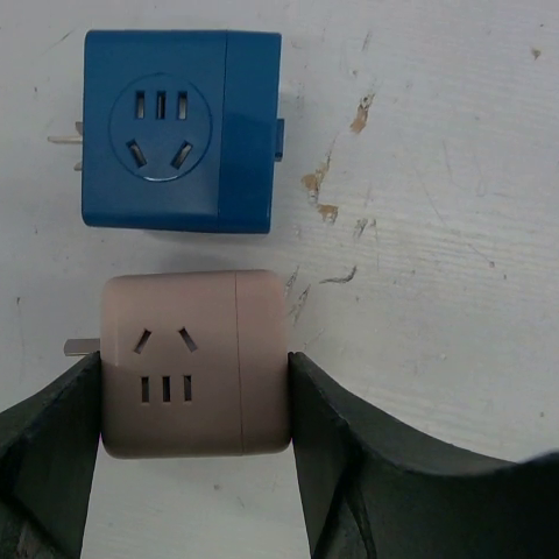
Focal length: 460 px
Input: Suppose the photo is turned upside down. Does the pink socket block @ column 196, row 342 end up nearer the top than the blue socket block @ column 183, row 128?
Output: yes
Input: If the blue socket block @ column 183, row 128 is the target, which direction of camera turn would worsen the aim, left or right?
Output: right
